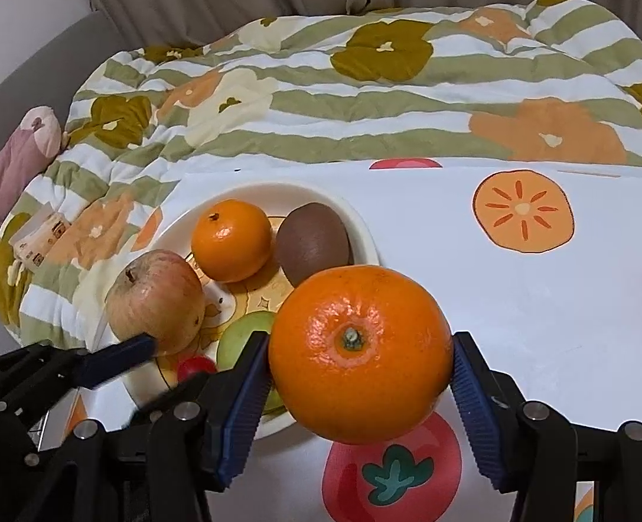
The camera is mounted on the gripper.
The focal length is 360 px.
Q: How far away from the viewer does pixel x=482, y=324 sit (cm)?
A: 20.7 cm or so.
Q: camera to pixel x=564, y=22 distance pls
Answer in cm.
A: Its depth is about 64.3 cm.
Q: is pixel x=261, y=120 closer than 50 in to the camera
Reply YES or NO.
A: YES.
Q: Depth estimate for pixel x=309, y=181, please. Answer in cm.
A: Close to 32.7 cm.
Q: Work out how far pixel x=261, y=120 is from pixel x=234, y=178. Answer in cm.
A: Just about 41.6 cm.
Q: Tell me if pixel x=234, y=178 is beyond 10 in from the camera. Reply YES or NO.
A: YES.
